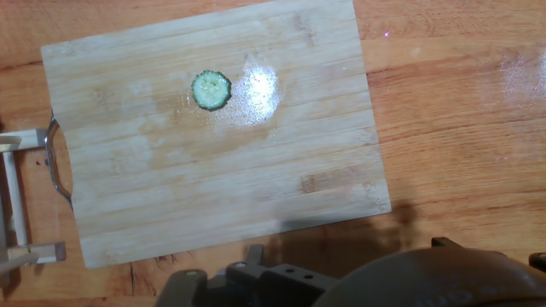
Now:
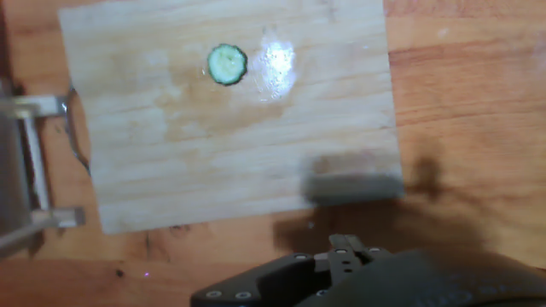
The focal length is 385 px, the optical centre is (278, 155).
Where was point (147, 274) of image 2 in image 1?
out of view
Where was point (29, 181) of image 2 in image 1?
[5, 217]
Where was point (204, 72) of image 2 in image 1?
[188, 99]
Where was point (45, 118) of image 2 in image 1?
[25, 152]
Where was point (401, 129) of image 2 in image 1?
[384, 145]
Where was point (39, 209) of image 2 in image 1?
[16, 246]
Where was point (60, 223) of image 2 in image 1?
[39, 259]
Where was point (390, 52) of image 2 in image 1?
[367, 72]
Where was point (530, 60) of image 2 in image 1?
[499, 75]
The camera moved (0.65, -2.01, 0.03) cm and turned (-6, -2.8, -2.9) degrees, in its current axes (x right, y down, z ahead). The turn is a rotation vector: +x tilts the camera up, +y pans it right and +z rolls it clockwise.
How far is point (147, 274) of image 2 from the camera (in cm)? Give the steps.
In image 1: out of view, so can't triangulate
Estimated depth ≈ 45.3 cm
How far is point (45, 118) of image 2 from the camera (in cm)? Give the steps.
In image 1: (25, 152)
Lens distortion: small
Corrected for the turn = (25, 152) rotated by (6, 2.8, 2.9) degrees = (51, 100)
Shift in y = 100 − 118 = -18 px
Pixels from centre = 100 − 155 = -55 px
Depth = (focal length × move down − pixels from centre × move ahead) / shift = (385 × (-2.01) − (-55) × 0.03) / (-18) = (-773.85 − (-1.65)) / (-18) = -772.2 / (-18) = 42.9 cm
